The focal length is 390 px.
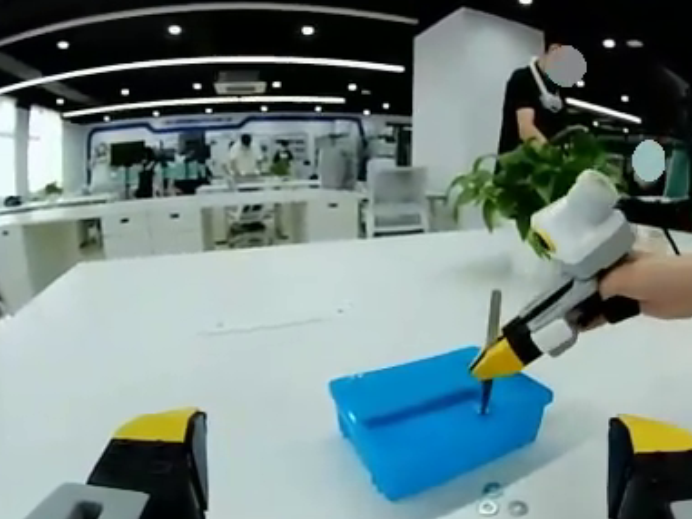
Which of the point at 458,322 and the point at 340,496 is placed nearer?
the point at 340,496

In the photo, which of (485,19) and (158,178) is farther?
(158,178)

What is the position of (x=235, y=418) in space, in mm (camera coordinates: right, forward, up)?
(-118, 359, -162)

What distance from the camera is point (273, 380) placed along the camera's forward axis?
1.423ft

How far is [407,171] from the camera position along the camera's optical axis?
3.060m

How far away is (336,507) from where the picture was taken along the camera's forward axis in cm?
24.7

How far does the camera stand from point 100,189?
454.4 cm

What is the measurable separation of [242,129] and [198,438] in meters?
5.432

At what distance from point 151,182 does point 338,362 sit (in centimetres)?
520.4

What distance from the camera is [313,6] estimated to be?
3113mm

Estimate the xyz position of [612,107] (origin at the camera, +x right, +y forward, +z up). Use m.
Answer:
(3.343, 3.724, 1.930)

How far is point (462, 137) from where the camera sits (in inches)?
117.57

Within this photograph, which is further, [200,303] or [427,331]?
[200,303]

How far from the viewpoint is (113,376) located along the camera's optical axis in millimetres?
416

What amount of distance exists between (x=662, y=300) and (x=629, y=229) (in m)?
0.064

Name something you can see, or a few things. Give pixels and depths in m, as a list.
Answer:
- container (436, 441): 0.246 m

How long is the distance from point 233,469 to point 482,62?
3427mm

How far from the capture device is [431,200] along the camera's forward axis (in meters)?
3.103
